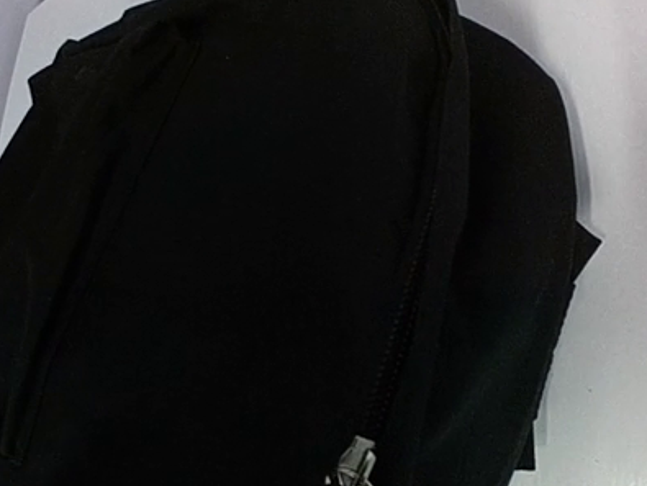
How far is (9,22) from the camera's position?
703 mm

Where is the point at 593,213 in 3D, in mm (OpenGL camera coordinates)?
(114, 14, -220)

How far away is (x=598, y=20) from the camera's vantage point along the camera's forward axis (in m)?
0.230

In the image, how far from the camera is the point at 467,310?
183 millimetres

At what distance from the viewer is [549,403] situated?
21.7cm

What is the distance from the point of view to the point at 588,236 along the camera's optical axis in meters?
0.219

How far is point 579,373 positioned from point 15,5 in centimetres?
85.8

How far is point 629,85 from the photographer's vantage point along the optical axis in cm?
21.7

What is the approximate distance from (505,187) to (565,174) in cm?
2.7

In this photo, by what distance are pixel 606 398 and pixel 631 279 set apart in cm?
4.9

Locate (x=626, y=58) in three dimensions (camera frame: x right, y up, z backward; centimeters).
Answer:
(13.5, 8.5, -22.0)

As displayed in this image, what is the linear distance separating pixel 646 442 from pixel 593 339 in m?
0.048

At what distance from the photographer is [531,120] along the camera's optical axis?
0.203 m

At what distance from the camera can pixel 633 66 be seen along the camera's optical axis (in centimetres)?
21.7

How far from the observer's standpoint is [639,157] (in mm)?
211

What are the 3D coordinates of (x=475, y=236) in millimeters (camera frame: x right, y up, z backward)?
(52, 3, -189)
